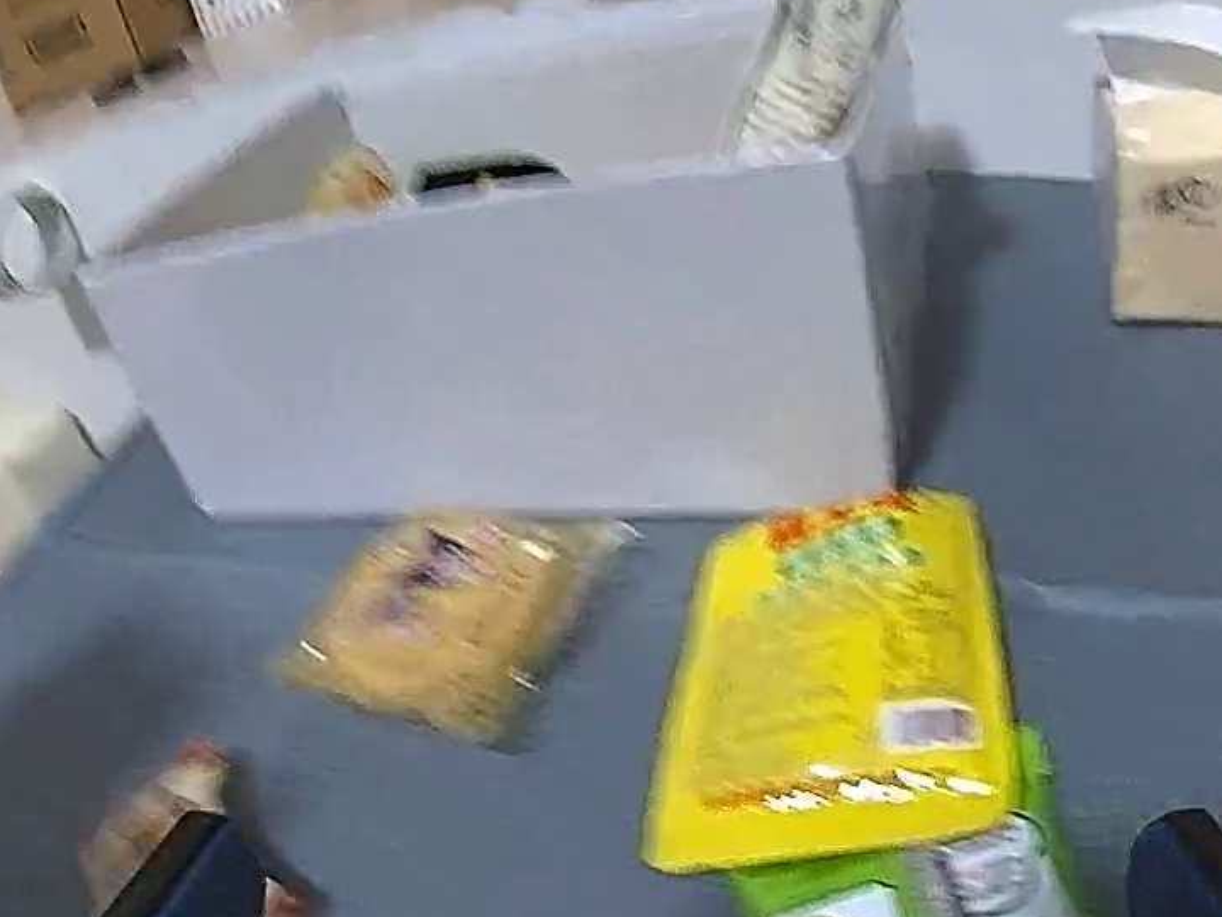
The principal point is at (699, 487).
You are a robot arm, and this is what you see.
Question: camera frame is x right, y down, z forward. where is the yellow snack pouch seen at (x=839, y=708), in cm?
Answer: (3.7, 4.4, 24.2)

Question: how far is the cracker packet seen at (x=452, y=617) from the camera along each axis (x right, y down, z forward)? give three numbers in cm.
Answer: (-6.7, 2.8, 29.8)

